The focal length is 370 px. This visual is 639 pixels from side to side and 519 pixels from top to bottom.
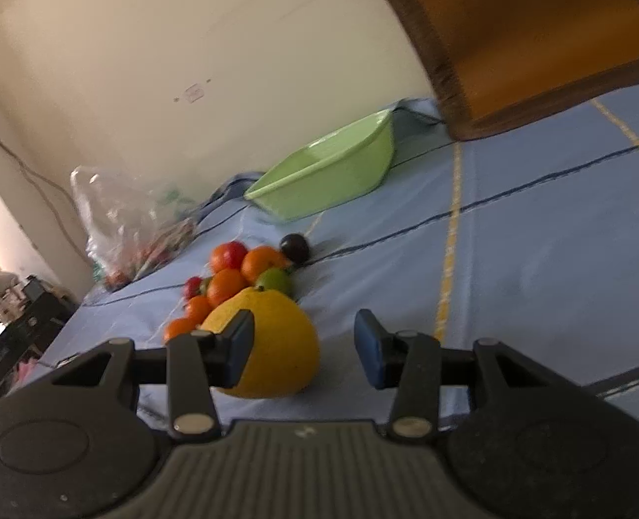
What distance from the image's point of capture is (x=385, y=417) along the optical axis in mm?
154

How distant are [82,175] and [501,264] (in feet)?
1.958

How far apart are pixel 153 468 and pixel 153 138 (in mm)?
689

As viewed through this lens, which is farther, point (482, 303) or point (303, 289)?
point (303, 289)

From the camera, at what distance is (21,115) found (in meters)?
0.655

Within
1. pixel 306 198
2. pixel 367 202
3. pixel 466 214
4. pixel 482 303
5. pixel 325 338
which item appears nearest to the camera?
pixel 482 303

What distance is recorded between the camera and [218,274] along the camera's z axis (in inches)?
12.17

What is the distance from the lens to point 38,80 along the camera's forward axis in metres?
0.582

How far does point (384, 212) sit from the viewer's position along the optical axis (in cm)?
31.5

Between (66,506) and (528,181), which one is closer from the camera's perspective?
(66,506)

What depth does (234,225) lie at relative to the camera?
525mm

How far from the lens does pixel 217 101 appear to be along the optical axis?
539mm

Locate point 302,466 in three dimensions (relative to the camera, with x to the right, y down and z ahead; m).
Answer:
(-0.002, 0.032, 0.050)

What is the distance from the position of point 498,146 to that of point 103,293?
713mm

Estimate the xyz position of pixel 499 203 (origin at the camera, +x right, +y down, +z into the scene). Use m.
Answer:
(0.123, -0.036, 0.230)

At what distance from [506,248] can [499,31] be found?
0.332 m

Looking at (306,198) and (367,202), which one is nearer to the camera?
(367,202)

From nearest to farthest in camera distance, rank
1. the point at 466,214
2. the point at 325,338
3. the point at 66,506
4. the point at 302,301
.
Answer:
1. the point at 66,506
2. the point at 325,338
3. the point at 466,214
4. the point at 302,301

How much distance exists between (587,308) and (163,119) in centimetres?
66.1

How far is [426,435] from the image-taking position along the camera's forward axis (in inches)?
2.26

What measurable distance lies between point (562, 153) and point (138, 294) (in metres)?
0.565

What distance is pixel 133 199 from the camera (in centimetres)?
58.3

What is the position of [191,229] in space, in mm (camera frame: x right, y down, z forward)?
(-224, -51, 623)
